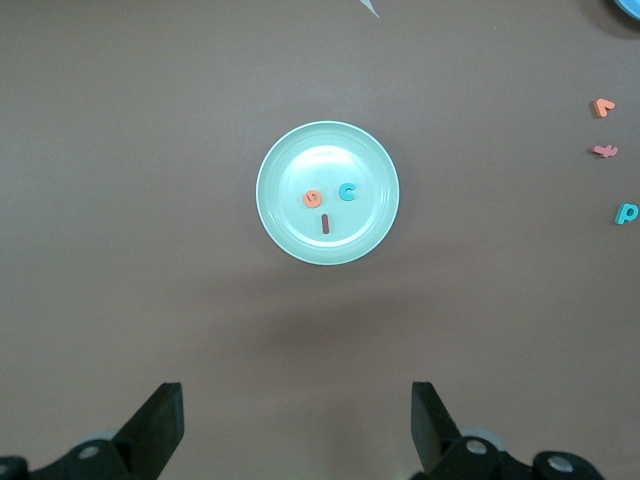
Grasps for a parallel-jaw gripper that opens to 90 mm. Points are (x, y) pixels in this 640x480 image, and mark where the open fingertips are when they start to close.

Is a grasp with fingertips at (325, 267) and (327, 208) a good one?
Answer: Yes

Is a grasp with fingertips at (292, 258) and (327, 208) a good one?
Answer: Yes

